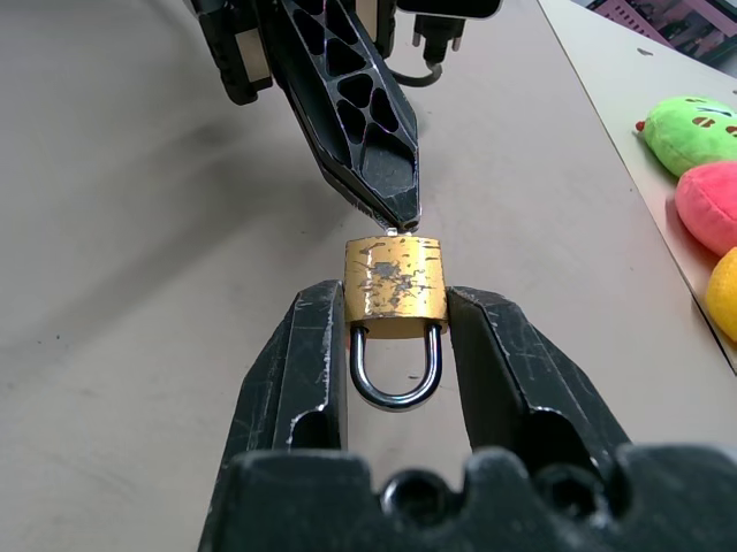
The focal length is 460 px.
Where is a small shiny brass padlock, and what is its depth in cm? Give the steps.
Pixel: (395, 284)
Edges: (395, 236), (395, 409)
Apparent span = 409 - 236 = 173 px
True span ≈ 3.8 cm
Depth = focal length × true span / apparent span = 460 × 3.8 / 173 = 10.1 cm
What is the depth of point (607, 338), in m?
0.224
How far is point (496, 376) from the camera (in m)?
0.071
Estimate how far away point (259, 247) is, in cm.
17.7
